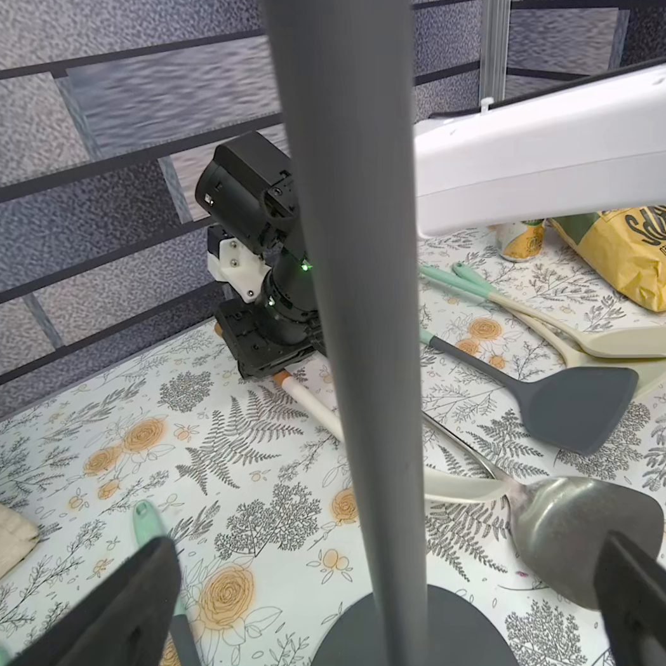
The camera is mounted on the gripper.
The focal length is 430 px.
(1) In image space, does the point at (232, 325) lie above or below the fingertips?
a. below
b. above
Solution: b
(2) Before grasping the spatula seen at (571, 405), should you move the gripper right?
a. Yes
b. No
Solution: a
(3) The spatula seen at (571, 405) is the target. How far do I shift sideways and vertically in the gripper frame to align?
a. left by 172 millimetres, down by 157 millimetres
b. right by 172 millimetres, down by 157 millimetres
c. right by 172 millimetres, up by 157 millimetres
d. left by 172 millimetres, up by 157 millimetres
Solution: b
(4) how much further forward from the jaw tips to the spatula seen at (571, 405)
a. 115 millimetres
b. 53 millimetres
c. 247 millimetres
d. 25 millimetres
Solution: c
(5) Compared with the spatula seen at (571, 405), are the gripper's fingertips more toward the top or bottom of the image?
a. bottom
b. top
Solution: a
